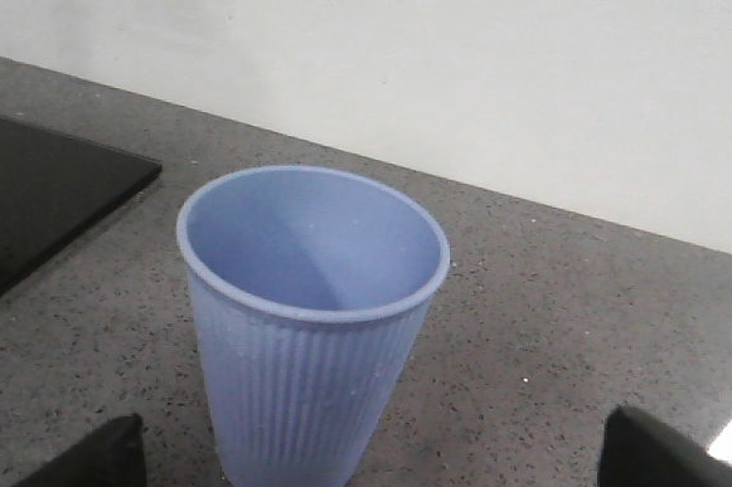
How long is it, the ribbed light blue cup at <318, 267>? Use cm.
11.3 centimeters

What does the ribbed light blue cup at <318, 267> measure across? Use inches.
2.8 inches

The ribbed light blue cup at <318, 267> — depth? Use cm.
23.8 centimeters

